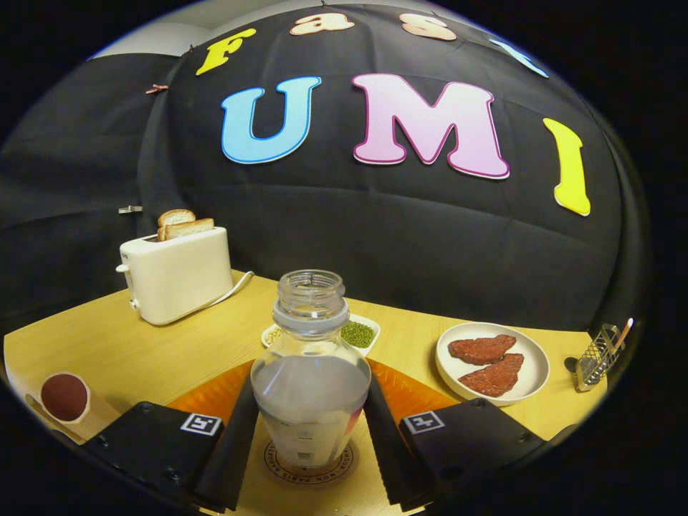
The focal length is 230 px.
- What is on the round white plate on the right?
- Two reddish-brown pieces that look like meat are on the plate.
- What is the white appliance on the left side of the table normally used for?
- Toasting bread
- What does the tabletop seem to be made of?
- It seems to be made of light-coloured wood.
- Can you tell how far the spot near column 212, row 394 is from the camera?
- 0.083 meters
